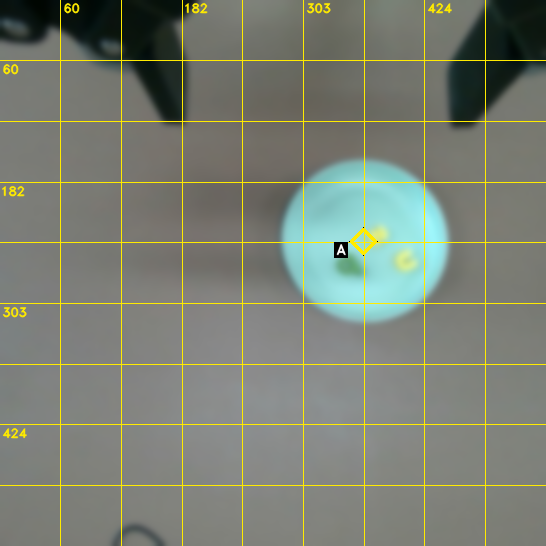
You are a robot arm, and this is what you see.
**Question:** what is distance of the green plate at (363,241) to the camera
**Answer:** The green plate at (363,241) sits about 55.8 centimeters away.

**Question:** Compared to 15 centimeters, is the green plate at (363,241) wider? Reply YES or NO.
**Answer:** YES

